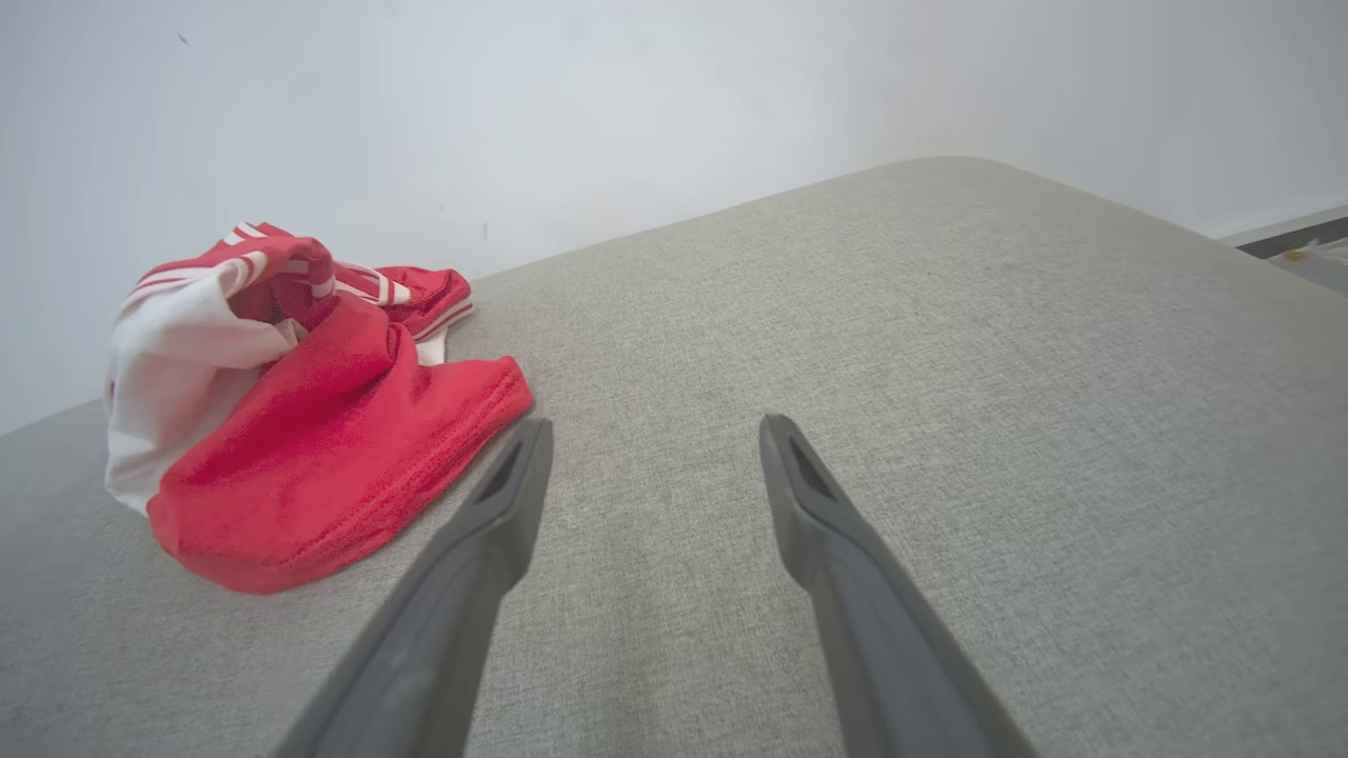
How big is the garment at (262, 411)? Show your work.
Real size ≈ 19.5 cm
Edges: (150, 518), (414, 268)
Size in the image = √((414 − 150)² + (518 − 268)²) = 364 px
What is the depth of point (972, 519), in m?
0.167
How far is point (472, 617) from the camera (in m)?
0.073
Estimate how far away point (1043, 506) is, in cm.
16.5
